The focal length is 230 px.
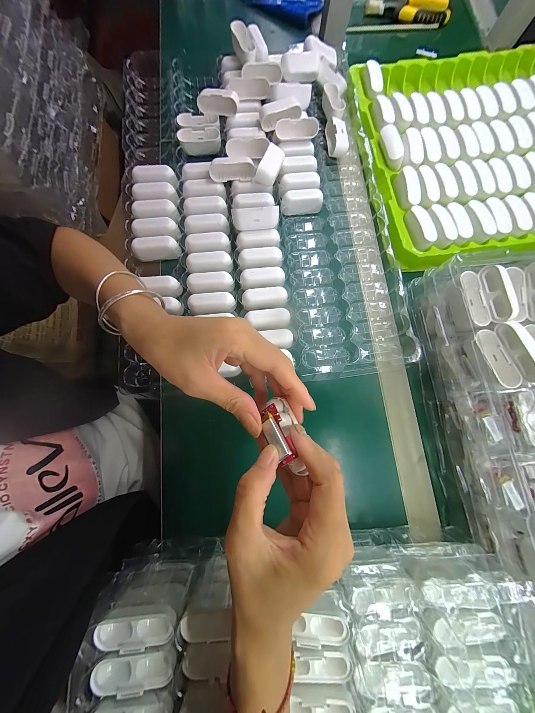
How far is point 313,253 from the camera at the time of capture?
0.35 metres

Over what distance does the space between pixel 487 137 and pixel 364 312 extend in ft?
1.18

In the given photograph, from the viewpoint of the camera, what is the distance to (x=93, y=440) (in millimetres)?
299

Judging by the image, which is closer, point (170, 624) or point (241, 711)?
point (241, 711)

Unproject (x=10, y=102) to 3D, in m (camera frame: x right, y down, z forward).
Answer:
(-0.543, -0.538, 0.485)

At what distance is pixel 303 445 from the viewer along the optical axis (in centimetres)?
15.8

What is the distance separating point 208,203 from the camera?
1.114ft

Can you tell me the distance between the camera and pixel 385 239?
13.27 inches

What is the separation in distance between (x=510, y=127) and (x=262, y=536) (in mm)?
672

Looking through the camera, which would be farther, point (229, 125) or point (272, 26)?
point (272, 26)

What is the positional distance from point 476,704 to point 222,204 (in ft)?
1.98

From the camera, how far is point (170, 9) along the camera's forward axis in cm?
46.8

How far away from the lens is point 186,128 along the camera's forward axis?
35.8 centimetres

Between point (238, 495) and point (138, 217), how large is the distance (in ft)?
1.26

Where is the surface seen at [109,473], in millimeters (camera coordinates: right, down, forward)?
(-210, 156, 306)

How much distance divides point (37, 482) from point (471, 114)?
0.76 meters

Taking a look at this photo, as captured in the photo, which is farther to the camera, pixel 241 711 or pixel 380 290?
pixel 380 290

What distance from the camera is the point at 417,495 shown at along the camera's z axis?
0.29 metres

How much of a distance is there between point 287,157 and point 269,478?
44.2 cm

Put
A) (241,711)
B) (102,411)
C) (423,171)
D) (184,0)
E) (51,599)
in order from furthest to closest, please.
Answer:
(184,0) → (423,171) → (102,411) → (51,599) → (241,711)

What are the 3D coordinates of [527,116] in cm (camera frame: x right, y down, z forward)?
(42.5, -39.1, 37.3)

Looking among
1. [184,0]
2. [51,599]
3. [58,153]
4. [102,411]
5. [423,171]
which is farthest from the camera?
[58,153]

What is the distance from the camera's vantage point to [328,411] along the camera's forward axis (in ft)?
1.08
